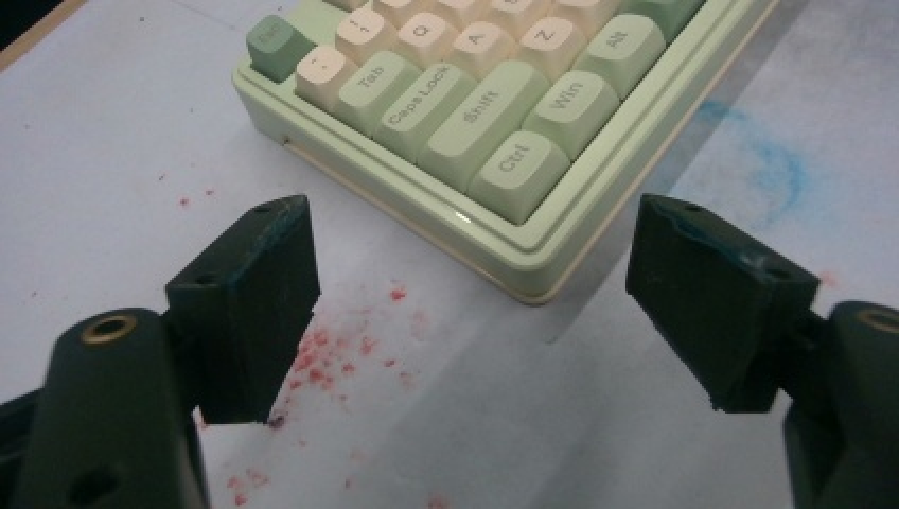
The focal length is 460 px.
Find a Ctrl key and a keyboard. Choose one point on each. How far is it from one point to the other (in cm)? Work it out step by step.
Ctrl key: pixel (526, 166), depth ≈ 11.4 cm
Keyboard: pixel (490, 111), depth ≈ 12.5 cm
Gap across the image ≈ 1.9 cm
Depth gap = 12.5 − 11.4 = 1.1 cm
Distance = √(gap across the image² + depth gap²) = √(1.9² + 1.1²) = 2.2 cm
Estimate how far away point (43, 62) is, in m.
0.285
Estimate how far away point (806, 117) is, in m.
0.131
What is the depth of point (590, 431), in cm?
11.0
